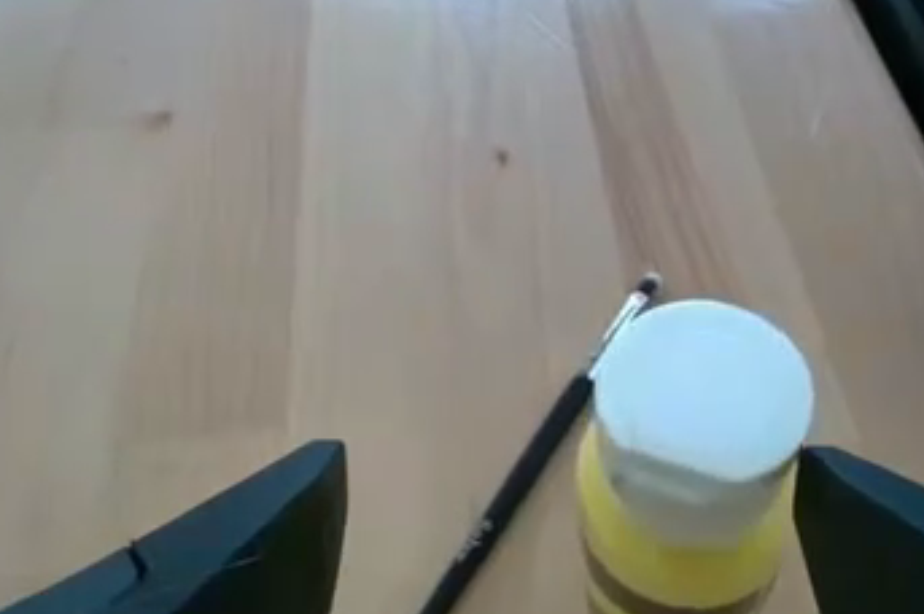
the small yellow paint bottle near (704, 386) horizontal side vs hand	right
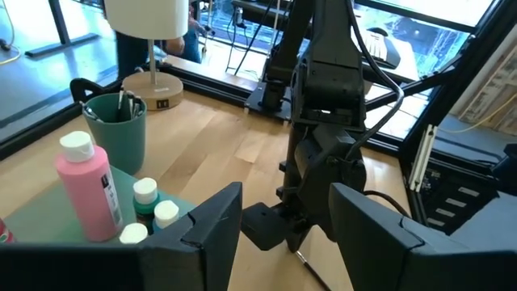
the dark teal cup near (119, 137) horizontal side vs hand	left
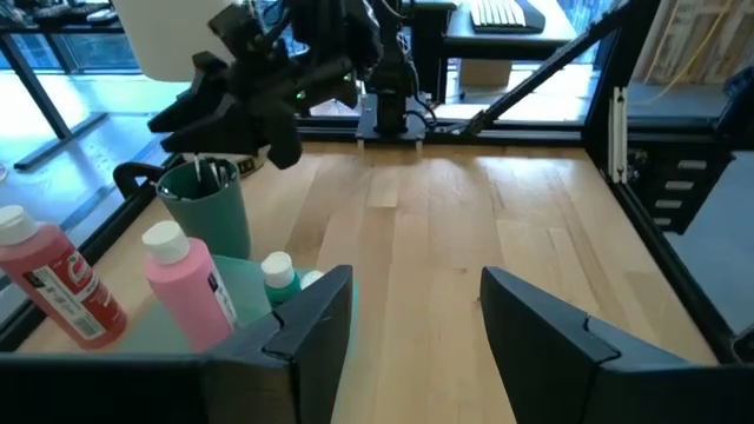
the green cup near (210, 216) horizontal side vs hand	left
